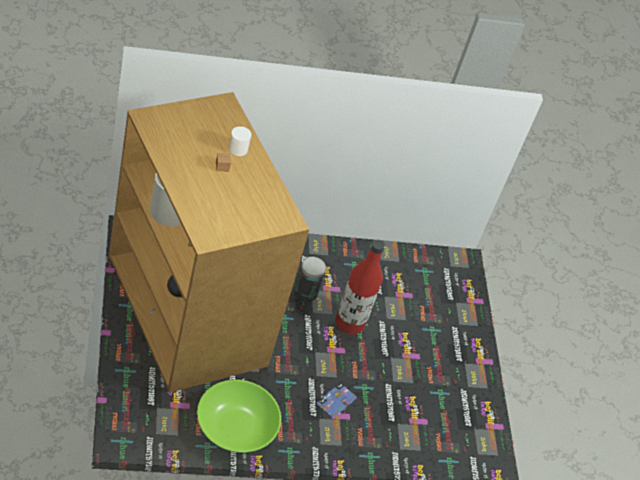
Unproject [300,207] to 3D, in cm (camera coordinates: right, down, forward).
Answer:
(-5.0, -8.4, 344.9)

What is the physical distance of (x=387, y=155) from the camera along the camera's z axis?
3.316 metres

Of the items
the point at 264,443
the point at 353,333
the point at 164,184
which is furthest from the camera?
the point at 353,333

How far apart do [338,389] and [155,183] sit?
68.0 centimetres

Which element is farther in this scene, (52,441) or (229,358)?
(52,441)

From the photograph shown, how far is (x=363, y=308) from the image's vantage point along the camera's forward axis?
3183 mm

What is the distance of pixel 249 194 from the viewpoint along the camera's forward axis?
2.806 metres

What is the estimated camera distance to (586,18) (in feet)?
18.603

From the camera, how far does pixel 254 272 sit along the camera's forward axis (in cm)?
281.4

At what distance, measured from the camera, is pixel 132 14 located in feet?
16.781

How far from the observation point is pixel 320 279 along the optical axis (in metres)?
3.236

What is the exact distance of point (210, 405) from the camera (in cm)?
302.5

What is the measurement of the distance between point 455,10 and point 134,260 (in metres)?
2.674

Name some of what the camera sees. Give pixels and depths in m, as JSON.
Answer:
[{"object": "card", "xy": [336, 400], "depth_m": 3.127}, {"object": "bottle", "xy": [361, 292], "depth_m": 3.137}]

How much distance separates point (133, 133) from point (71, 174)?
1652 mm

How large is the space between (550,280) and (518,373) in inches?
17.44

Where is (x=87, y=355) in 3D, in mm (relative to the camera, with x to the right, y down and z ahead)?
(-678, 337, 3904)

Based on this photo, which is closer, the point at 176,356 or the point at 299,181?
the point at 176,356
